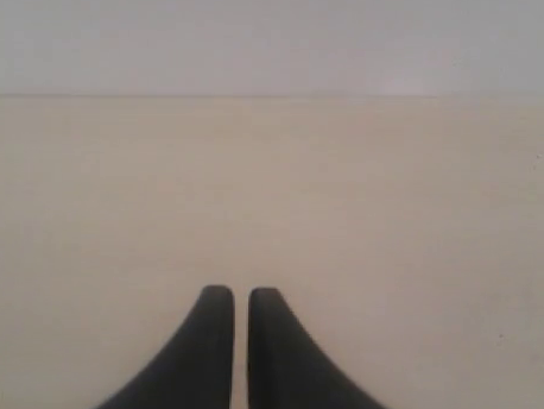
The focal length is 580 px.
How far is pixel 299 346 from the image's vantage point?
92mm

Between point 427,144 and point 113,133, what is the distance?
0.308 m

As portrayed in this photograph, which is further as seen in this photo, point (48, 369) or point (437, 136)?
point (437, 136)

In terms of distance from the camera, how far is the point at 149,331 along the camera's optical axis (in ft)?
1.191

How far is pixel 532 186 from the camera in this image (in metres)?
0.501

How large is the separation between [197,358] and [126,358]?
0.278 metres

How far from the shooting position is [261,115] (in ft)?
2.021

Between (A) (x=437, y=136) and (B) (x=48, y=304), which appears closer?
(B) (x=48, y=304)

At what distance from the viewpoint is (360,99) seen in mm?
647

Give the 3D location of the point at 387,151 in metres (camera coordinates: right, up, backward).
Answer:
(0.108, 0.050, -0.552)

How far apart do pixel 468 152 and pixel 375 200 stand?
0.125 metres

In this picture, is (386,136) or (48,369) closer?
(48,369)

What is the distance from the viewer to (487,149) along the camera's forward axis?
55.3 cm

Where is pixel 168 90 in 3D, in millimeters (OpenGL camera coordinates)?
(-115, 126, -641)

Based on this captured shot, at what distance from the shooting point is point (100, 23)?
59.6cm

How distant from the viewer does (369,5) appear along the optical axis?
582 millimetres

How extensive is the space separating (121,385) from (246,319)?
0.809 ft

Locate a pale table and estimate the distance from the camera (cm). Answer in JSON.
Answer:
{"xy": [418, 221], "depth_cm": 45.9}
